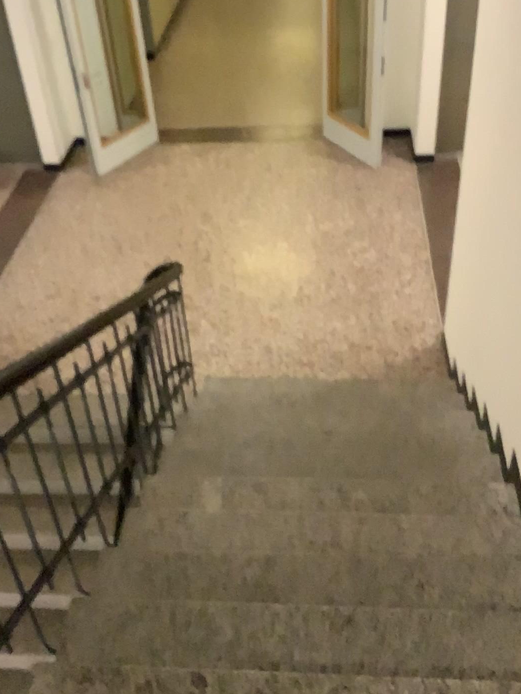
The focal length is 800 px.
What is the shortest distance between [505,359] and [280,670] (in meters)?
1.67

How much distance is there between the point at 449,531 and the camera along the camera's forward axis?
308 cm

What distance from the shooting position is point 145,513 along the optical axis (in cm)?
331

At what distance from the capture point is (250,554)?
9.61 ft

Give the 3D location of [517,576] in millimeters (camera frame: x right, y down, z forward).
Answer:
(852, 763, 2730)

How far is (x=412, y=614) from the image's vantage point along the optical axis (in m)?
2.52

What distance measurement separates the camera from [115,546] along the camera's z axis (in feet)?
9.85

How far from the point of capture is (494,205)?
3.55m

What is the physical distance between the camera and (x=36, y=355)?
2.29 metres

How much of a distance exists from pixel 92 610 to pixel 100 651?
219mm

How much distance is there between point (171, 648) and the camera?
2.38 m

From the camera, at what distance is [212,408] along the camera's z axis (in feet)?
15.6

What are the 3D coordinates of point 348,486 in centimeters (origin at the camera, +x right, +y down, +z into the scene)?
(38, 61, 354)

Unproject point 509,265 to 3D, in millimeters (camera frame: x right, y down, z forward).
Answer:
(1011, -332, 3264)

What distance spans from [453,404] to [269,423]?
109 centimetres
